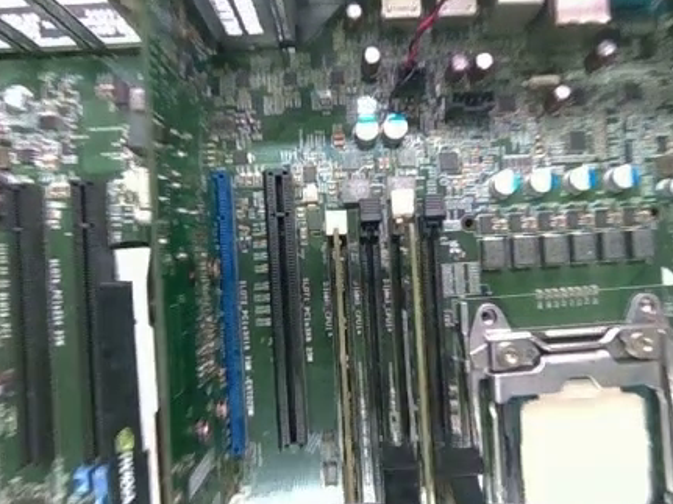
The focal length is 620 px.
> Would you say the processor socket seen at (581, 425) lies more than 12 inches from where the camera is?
No.
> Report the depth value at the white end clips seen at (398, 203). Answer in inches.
7.5 inches.
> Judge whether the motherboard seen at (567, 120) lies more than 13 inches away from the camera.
No.
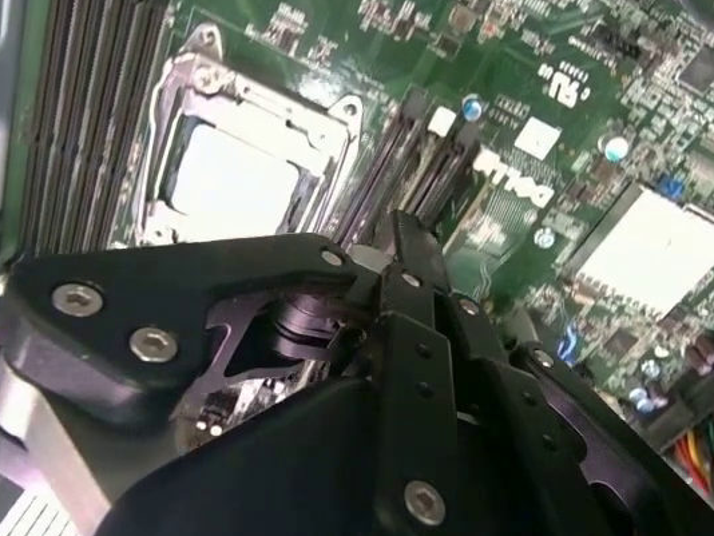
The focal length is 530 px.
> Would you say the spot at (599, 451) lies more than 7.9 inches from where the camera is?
No.
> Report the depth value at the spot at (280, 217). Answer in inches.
8.5 inches.
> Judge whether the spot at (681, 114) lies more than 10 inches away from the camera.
No.
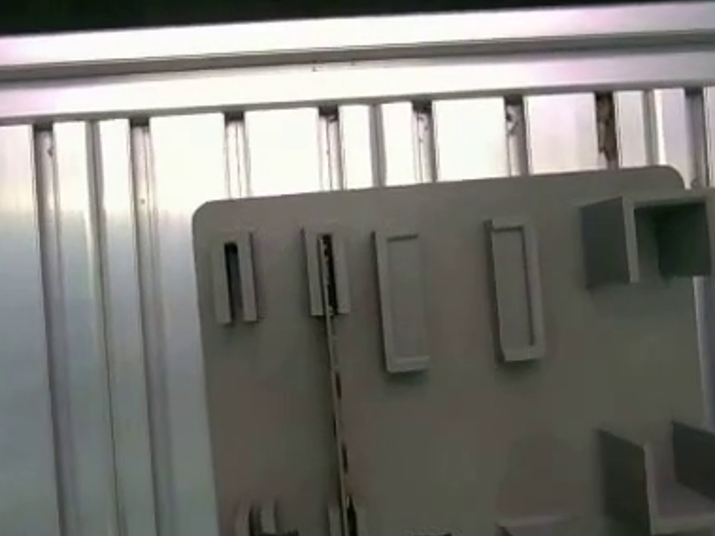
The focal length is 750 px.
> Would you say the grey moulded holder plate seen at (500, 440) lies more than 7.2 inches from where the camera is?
Yes.
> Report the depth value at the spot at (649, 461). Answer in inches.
11.0 inches.
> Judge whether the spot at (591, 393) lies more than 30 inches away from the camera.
No.
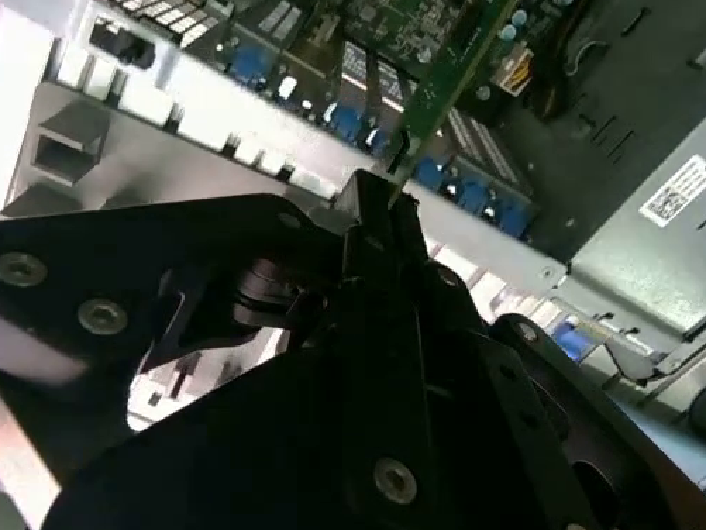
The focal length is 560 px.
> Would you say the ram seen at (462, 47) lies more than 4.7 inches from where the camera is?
Yes.
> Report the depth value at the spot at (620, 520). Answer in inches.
3.8 inches.
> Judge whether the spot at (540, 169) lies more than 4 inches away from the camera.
Yes.
